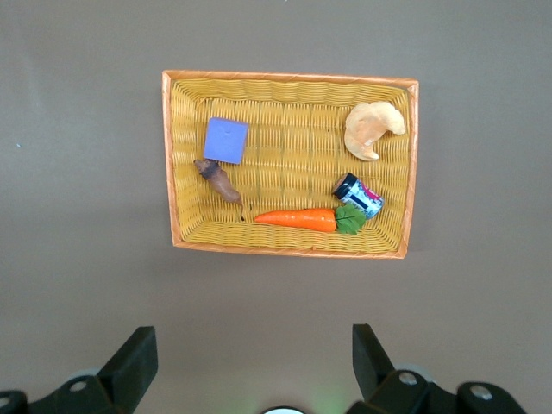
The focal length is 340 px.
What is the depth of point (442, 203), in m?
0.595
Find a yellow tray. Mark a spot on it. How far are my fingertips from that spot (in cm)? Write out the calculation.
Where the fingertips would meet: pixel (255, 329), depth ≈ 16.4 cm
Yellow tray: pixel (296, 155), depth ≈ 58.5 cm
Ahead = object depth - fingertip depth = 58.5 - 16.4 = 42.1 cm
Right of the fingertips ≈ 4.3 cm
Down from the fingertips ≈ -15.2 cm
Distance = sqrt(ahead^2 + right^2 + down^2) = sqrt(42.1^2 + 4.3^2 + (-15.2)^2) = 45.0 cm
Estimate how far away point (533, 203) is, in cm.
58.8
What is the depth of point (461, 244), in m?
0.608
